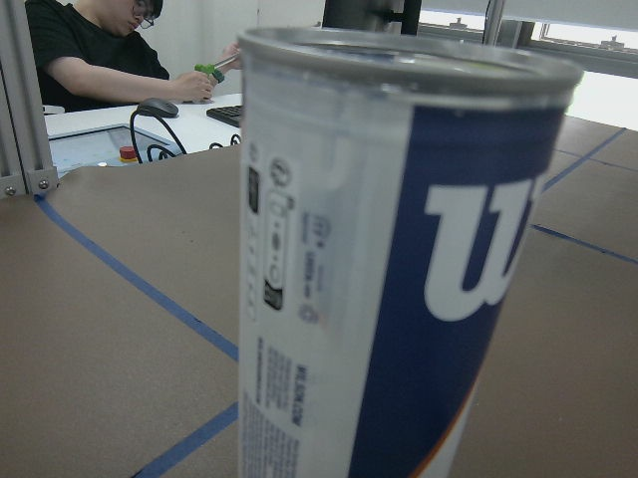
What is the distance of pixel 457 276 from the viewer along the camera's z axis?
0.095 metres

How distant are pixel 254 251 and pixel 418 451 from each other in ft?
0.220

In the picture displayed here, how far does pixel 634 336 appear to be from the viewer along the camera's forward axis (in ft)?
1.224

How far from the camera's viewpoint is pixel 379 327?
3.90 inches

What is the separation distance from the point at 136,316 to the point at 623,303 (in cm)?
41.6

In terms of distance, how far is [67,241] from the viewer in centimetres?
42.3

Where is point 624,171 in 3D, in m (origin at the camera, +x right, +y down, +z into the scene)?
(0.517, -0.117, 0.781)

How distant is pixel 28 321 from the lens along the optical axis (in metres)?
0.325

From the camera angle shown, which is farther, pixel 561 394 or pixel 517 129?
pixel 561 394

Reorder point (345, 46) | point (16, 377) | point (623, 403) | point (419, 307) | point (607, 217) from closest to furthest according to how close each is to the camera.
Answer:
1. point (419, 307)
2. point (345, 46)
3. point (16, 377)
4. point (623, 403)
5. point (607, 217)

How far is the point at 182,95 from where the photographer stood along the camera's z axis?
1.342 m

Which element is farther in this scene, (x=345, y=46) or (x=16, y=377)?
(x=16, y=377)

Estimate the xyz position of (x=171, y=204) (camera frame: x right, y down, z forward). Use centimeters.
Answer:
(-16.2, -4.0, 51.0)

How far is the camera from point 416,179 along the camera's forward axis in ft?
0.277

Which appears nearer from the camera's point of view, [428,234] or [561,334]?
[428,234]

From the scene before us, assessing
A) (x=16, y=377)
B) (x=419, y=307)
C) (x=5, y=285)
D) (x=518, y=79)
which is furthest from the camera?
(x=5, y=285)

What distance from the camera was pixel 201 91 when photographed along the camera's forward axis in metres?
1.371

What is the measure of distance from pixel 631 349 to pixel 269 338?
0.358 meters

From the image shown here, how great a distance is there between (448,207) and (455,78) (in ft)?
0.076

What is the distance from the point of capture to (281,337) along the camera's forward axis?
11.0 centimetres

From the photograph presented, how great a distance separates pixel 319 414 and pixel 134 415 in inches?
7.55

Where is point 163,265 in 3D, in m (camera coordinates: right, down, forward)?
(-0.135, 0.021, 0.403)

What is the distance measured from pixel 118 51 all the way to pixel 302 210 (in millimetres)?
1522
